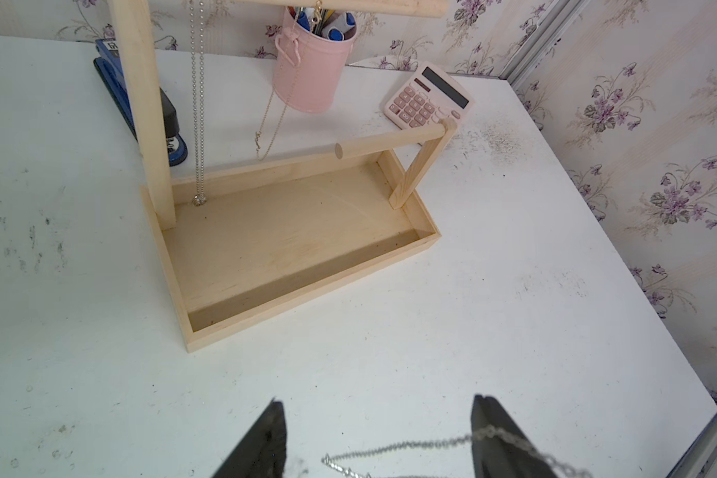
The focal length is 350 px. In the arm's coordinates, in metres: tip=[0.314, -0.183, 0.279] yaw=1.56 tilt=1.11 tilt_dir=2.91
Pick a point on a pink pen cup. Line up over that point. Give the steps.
Pink pen cup: at (310, 69)
Spot straight below the gripper: (257, 453)
Offset right in the picture ≈ -0.023 m, ignoring height (the point only appears right of the landing spot because of the viewpoint)
Offset up in the picture ≈ 0.392 m
Picture right, in the arm's axes = (cos(yaw), sin(yaw)) = (cos(1.56), sin(1.56)) = (0.011, 1.000)
Picture up, in the arm's axes = (-sin(yaw), cos(yaw)) = (-1.000, 0.011)
Move = offset right × picture right + offset up × picture up = -0.023 × (0.011, 1.000) + 0.392 × (-1.000, 0.011) = (-0.392, -0.019) m
Target = tip + move = (0.314, -0.183) + (-0.392, -0.019) = (-0.078, -0.202) m
Distance to move = √((-0.392)² + (-0.019)²) = 0.392 m
Lined up before moving (within 0.02 m)? 0.392 ≥ 0.02, so no
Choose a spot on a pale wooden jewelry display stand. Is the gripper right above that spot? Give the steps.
Pale wooden jewelry display stand: at (138, 74)
Spot straight below the gripper: (257, 453)
Offset right in the picture ≈ -0.125 m
Offset up in the picture ≈ 0.168 m
Picture right, in the arm's axes = (cos(yaw), sin(yaw)) = (cos(1.56), sin(1.56)) = (0.011, 1.000)
Picture up, in the arm's axes = (-sin(yaw), cos(yaw)) = (-1.000, 0.011)
Move = offset right × picture right + offset up × picture up = -0.125 × (0.011, 1.000) + 0.168 × (-1.000, 0.011) = (-0.169, -0.123) m
Target = tip + move = (0.314, -0.183) + (-0.169, -0.123) = (0.145, -0.306) m
Distance to move = √((-0.169)² + (-0.123)²) = 0.209 m
Lined up (within 0.02 m)? 0.209 ≥ 0.02, so no
